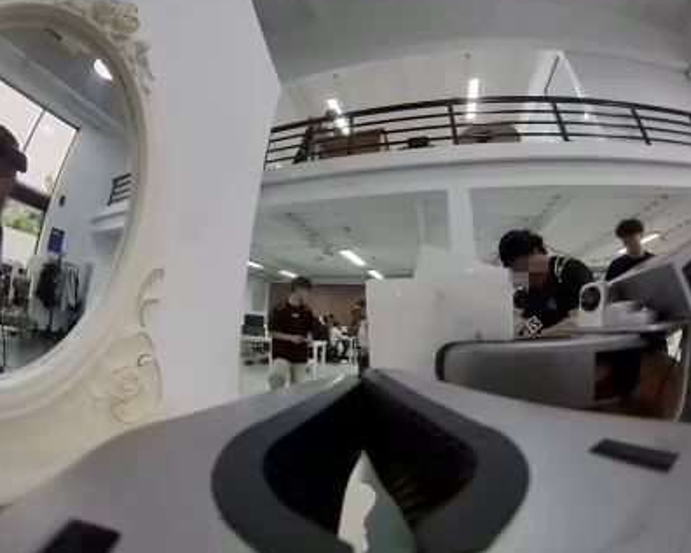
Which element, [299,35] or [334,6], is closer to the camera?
[334,6]

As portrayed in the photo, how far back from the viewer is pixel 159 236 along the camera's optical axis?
48.7 centimetres

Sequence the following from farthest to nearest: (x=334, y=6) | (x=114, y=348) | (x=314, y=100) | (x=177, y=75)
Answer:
(x=314, y=100), (x=334, y=6), (x=177, y=75), (x=114, y=348)

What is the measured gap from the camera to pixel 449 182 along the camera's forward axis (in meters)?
2.531

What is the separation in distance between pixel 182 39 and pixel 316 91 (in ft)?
11.199

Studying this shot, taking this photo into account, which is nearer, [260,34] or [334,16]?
[260,34]

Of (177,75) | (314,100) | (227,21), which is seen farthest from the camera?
(314,100)

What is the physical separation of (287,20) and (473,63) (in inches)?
95.15

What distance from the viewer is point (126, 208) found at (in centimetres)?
39.0

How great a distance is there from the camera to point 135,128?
37.0 centimetres

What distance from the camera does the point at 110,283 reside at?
0.359 meters

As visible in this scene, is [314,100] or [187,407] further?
[314,100]

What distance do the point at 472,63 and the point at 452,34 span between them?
0.852 meters

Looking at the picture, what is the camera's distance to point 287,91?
10.440 ft

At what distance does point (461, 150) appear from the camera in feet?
7.902

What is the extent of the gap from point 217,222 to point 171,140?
0.246 m

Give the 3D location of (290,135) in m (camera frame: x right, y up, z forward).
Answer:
(-0.739, 1.877, 3.151)

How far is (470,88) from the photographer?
2886 millimetres

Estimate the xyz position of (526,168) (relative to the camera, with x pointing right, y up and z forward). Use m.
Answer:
(1.919, 1.108, 2.305)

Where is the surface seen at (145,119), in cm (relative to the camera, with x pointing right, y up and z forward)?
(-37.8, 28.6, 36.9)

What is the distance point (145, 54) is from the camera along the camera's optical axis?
31.5cm

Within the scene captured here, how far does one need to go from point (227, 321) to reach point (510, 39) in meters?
3.509

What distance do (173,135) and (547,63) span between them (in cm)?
441.8
